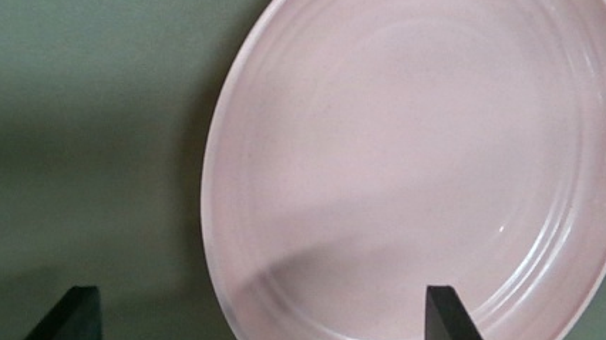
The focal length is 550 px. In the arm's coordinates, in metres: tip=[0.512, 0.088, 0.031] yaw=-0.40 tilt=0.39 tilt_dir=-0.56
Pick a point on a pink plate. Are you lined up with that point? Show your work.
Pink plate: pixel (426, 123)
Where the gripper would land: (242, 266)
Error right in the picture ≈ 0.083 m
Error up in the picture ≈ 0.038 m
Picture right, in the arm's axes = (cos(yaw), sin(yaw)) = (cos(-0.40), sin(-0.40)) = (0.921, -0.389)
Picture up, in the arm's axes = (-sin(yaw), cos(yaw)) = (0.389, 0.921)
Move = error right × picture right + error up × picture up = 0.083 × (0.921, -0.389) + 0.038 × (0.389, 0.921) = (0.091, 0.003) m
New position = tip + move = (0.512, 0.088) + (0.091, 0.003) = (0.603, 0.091) m
Distance to move = √(0.091² + 0.003²) = 0.091 m
Lined up (within 0.02 m)? 0.091 ≥ 0.02, so no
